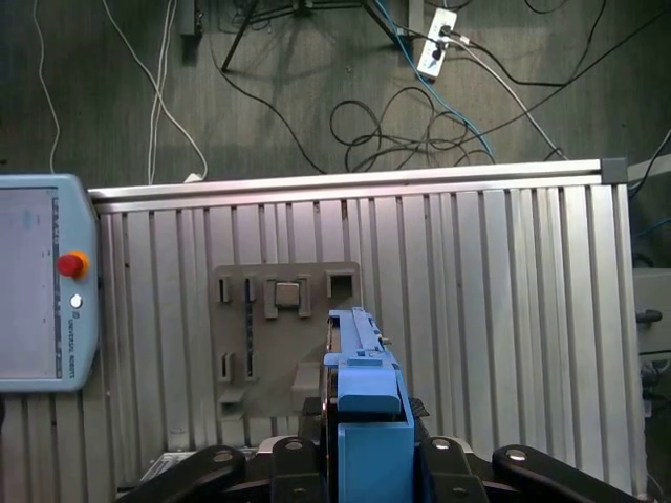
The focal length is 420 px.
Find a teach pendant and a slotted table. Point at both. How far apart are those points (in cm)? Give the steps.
Teach pendant: at (42, 284), depth ~ 56.3 cm
Slotted table: at (503, 313), depth ~ 60.4 cm
Gap across the image ~ 64.8 cm
Depth gap = 60.4 - 56.3 = 4.1 cm
Total distance = sqrt(gap across the image**2 + depth gap**2) = sqrt(64.8**2 + 4.1**2) = 64.9 cm
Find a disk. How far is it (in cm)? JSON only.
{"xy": [368, 414], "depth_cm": 12.1}
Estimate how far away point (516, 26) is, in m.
1.462
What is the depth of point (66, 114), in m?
1.457
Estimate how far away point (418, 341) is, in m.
0.603
